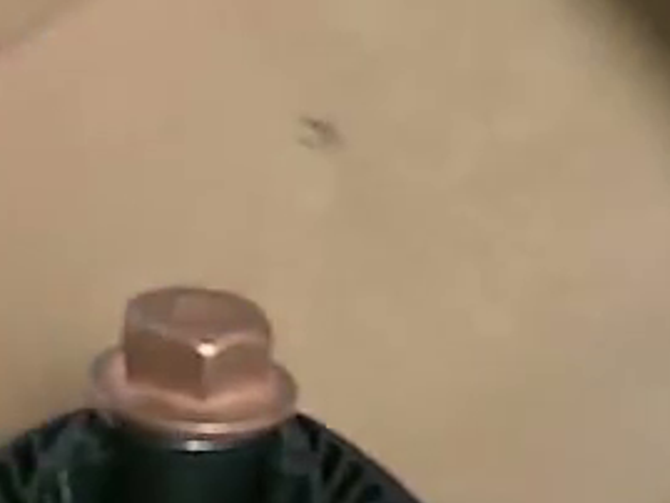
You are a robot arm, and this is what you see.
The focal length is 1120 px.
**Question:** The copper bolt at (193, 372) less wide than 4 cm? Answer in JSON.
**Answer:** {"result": true}

